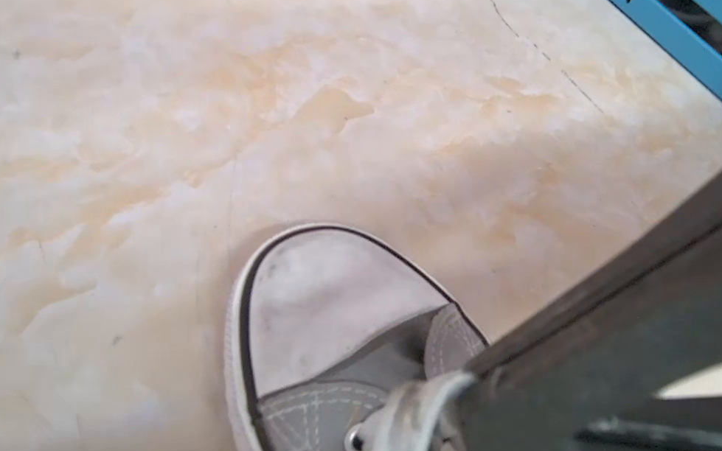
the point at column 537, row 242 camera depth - 24 centimetres
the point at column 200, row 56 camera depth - 29 centimetres
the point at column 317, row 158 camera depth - 26 centimetres
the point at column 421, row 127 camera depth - 28 centimetres
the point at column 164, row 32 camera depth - 30 centimetres
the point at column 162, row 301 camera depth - 21 centimetres
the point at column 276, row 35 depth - 31 centimetres
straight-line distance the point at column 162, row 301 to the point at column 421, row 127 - 15 centimetres
